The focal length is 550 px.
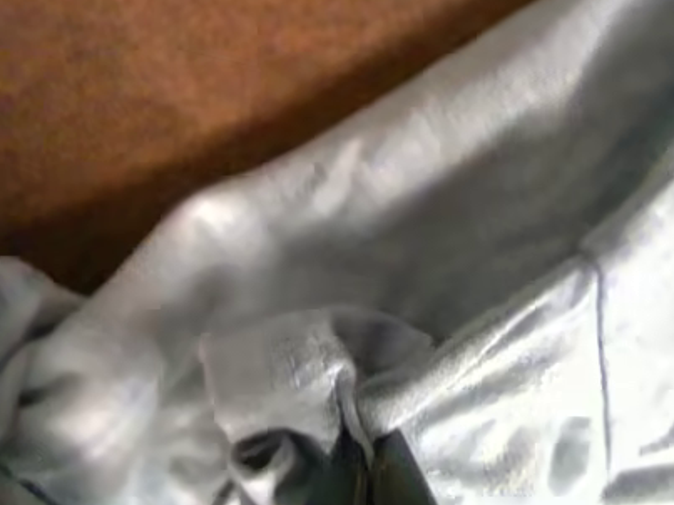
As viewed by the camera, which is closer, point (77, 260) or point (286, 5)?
point (286, 5)

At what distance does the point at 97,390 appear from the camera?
0.110 meters

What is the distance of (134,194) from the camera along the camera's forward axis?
0.370ft

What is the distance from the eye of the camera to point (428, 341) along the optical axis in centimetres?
11.5

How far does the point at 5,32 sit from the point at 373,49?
0.214 ft

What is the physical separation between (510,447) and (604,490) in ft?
0.107

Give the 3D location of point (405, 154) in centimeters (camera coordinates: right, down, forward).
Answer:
(1.4, -1.9, 10.7)

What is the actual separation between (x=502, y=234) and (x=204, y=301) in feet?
0.209

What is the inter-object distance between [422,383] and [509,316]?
2.2 centimetres

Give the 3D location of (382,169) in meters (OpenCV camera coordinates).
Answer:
(0.009, -0.016, 0.108)

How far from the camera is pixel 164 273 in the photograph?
11.1 centimetres

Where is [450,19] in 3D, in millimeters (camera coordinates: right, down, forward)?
(21, -43, 100)

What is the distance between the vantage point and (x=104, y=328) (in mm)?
110

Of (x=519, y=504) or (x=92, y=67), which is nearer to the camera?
(x=92, y=67)

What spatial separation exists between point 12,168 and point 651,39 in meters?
0.128

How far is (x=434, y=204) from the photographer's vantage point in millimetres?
112

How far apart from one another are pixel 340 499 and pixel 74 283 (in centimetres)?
8.2

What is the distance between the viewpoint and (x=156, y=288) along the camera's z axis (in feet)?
0.365

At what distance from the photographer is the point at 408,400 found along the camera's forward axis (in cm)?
10.6

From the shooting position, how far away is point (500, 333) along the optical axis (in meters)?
0.109
